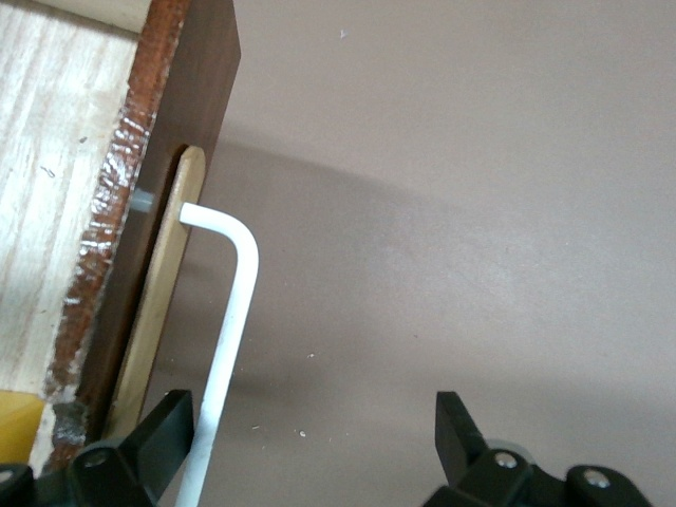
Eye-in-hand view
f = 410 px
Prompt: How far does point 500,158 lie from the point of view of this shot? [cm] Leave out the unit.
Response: 31.2

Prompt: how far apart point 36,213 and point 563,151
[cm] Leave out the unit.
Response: 34.0

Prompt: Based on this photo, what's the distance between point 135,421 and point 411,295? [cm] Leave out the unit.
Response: 19.9

